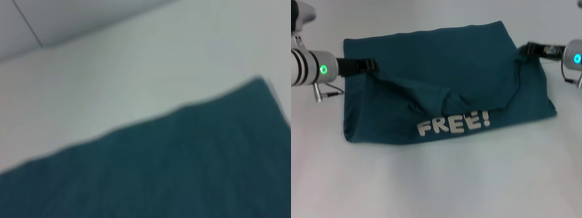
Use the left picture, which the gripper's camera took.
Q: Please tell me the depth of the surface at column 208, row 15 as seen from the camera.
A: About 27.8 inches.
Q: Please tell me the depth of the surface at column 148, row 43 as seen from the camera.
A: About 28.1 inches.
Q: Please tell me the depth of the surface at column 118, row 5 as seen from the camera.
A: About 33.1 inches.
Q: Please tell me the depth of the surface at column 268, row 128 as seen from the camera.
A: About 16.6 inches.
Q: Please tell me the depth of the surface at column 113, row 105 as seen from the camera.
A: About 23.1 inches.
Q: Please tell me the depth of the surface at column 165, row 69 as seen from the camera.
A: About 24.0 inches.
